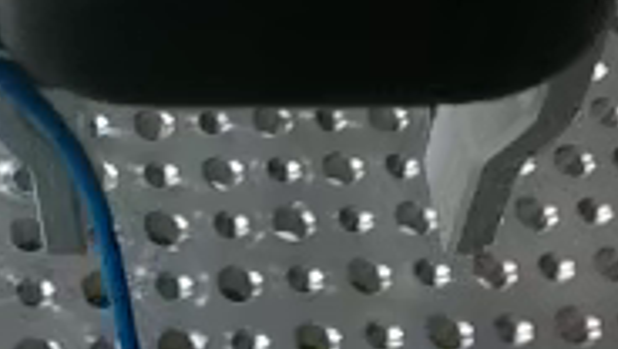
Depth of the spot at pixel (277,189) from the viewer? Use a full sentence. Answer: In camera coordinates, the spot at pixel (277,189) has a depth of 0.228 meters.
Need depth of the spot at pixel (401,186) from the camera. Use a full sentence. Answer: The estimated depth of the spot at pixel (401,186) from the camera is 0.235 meters.
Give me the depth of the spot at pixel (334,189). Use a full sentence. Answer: The distance between the camera and the spot at pixel (334,189) comes out to 0.231 meters.
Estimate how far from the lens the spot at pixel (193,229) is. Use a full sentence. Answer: Measured from the camera, the spot at pixel (193,229) is 0.217 meters away.
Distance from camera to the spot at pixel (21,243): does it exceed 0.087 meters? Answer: Yes.
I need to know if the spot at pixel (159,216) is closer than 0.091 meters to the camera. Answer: No.
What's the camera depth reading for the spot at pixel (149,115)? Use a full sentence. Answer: From the viewpoint of this photo, the spot at pixel (149,115) is 0.232 meters away.
